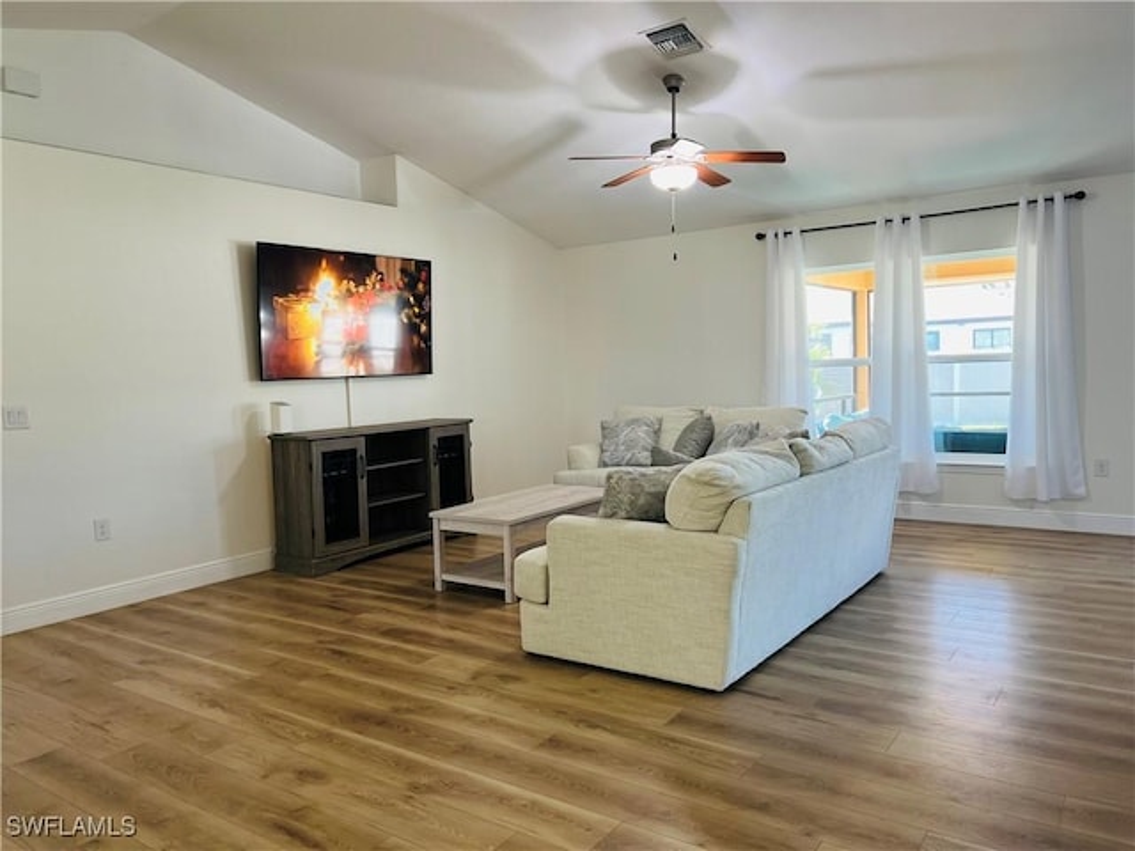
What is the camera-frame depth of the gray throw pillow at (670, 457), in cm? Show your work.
Edges: (651, 460), (694, 460)
Actual size across the line of sight ≈ 31.4 cm
Size in pixels = 694 − 651 = 43 px
Focal length ≈ 800 px
Distance from the camera = focal length × actual size ÷ size in pixels = 800 × 31.4 ÷ 43 = 584.2 cm
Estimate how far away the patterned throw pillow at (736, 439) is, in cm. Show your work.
Edges: (710, 444), (760, 430)
Actual size across the line of sight ≈ 37.1 cm
Size in pixels = √((760 − 710)² + (444 − 430)²) = 52 px
Distance from the camera = focal length × actual size ÷ size in pixels = 800 × 37.1 ÷ 52 = 570.8 cm
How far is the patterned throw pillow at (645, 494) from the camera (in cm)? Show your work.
Edges: (599, 516), (682, 467)
Actual size across the line of sight ≈ 39.6 cm
Size in pixels = √((682 − 599)² + (516 − 467)²) = 96 px
Distance from the camera = focal length × actual size ÷ size in pixels = 800 × 39.6 ÷ 96 = 330.0 cm
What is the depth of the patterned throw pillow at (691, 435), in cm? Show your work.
Edges: (709, 415), (687, 458)
Actual size across the line of sight ≈ 36.3 cm
Size in pixels = √((709 − 687)² + (458 − 415)²) = 48 px
Distance from the camera = focal length × actual size ÷ size in pixels = 800 × 36.3 ÷ 48 = 605.0 cm
